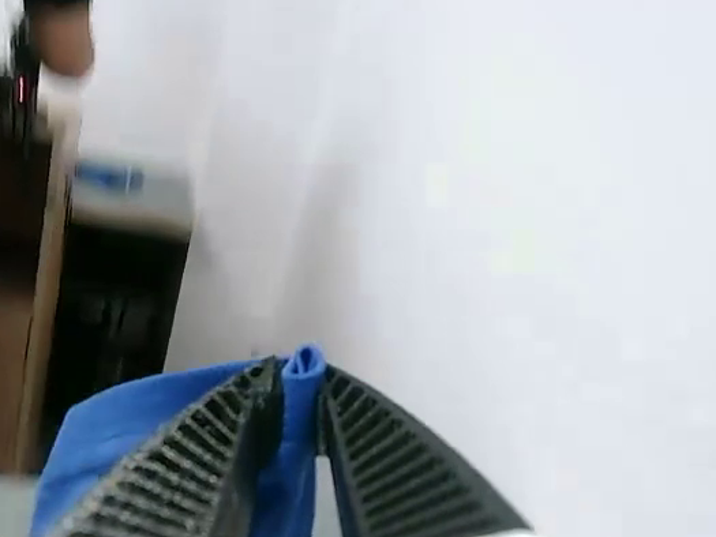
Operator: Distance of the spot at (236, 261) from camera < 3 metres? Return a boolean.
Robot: True
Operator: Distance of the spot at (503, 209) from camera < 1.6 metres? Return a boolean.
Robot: True
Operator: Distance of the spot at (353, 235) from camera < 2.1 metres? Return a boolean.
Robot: True
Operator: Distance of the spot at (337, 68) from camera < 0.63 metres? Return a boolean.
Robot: False
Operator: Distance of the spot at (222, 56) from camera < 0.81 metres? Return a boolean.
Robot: False
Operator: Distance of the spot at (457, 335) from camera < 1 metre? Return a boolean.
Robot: True
